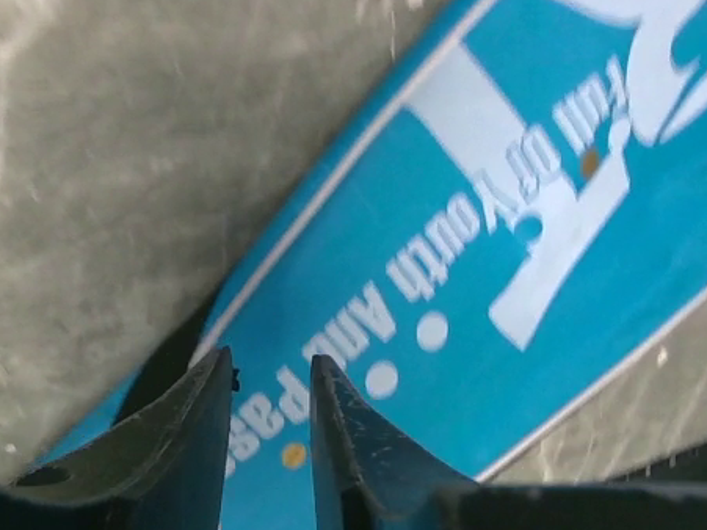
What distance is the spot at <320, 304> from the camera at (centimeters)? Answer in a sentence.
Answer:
The spot at <320, 304> sits 19.8 cm from the camera.
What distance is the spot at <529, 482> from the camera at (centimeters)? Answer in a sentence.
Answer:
The spot at <529, 482> sits 33.1 cm from the camera.
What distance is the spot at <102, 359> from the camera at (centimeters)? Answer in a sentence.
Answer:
The spot at <102, 359> sits 20.3 cm from the camera.
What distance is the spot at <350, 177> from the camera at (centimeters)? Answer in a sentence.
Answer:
The spot at <350, 177> sits 19.6 cm from the camera.
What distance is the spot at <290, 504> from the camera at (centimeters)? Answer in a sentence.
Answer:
The spot at <290, 504> sits 21.2 cm from the camera.
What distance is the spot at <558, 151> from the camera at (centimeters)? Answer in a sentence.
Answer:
The spot at <558, 151> sits 22.5 cm from the camera.
